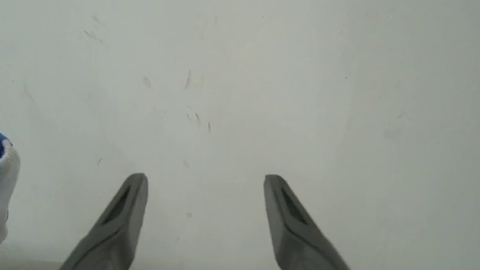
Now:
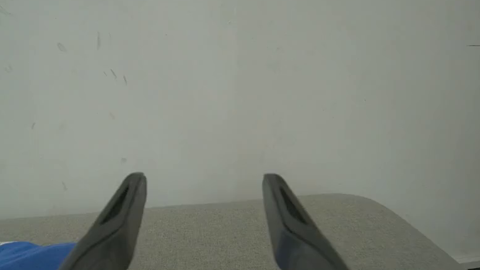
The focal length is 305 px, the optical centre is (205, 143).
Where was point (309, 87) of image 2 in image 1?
[437, 169]
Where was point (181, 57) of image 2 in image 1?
[280, 111]
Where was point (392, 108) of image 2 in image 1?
out of view
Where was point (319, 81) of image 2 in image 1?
[452, 164]
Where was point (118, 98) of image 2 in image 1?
[197, 146]
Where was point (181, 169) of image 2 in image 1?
[254, 241]
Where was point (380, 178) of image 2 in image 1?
out of view
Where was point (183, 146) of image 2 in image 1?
[262, 214]
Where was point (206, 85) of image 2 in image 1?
[304, 147]
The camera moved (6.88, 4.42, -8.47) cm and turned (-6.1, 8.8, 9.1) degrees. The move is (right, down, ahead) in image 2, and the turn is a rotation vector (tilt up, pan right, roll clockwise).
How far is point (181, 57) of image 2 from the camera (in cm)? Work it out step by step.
In image 1: (280, 111)
Lens distortion: small
With the camera's turn undone = (280, 111) rotated by (6.1, -8.8, -9.1) degrees = (224, 71)
Parallax in x = 224 - 181 = 43 px
Pixels from centre = 224 - 205 = 19 px
Depth = (focal length · move right - pixels from centre · move ahead) / parallax = (305 · 6.88 - 19 · (-8.47)) / 43 = (2098.4 - (-160.93)) / 43 = 2259.33 / 43 = 52.5 cm
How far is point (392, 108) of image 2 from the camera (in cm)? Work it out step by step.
In image 1: out of view, so can't triangulate
Depth by eye ≈ 57.2 cm
